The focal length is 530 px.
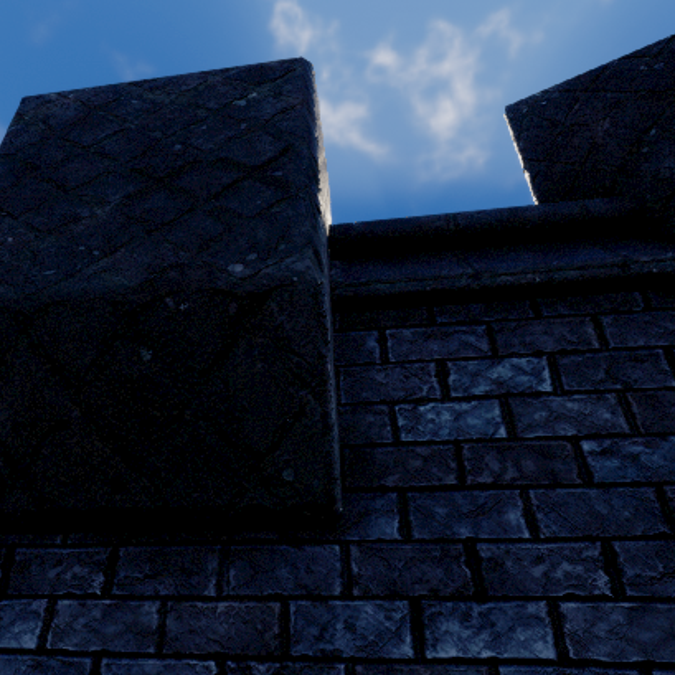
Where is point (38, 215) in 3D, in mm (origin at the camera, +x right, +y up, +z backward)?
(-1102, 452, -1794)

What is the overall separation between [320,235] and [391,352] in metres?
0.55

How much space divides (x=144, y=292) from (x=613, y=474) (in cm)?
155

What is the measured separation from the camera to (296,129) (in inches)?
75.7

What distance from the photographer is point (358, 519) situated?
68.2 inches

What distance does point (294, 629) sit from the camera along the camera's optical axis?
5.22ft

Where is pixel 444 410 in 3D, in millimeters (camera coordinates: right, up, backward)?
(353, -239, -1894)

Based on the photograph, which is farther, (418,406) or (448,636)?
(418,406)

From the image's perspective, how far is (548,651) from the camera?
5.11 ft

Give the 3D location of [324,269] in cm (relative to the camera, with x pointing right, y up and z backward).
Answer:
(-5, 22, -165)

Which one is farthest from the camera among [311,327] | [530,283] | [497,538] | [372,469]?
[530,283]

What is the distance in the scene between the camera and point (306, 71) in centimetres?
212

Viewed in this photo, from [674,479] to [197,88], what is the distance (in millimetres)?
2189

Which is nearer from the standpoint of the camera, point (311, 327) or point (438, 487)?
point (311, 327)

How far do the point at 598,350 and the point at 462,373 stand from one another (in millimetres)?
468

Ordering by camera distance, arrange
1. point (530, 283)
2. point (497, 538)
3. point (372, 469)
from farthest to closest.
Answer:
1. point (530, 283)
2. point (372, 469)
3. point (497, 538)

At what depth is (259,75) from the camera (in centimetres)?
211

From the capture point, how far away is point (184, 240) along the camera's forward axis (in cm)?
169

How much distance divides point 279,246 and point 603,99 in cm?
190

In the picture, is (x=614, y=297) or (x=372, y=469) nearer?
(x=372, y=469)

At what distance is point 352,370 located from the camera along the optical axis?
6.51ft

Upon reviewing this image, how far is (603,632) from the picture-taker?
5.16 ft

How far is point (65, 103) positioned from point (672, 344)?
8.40 feet
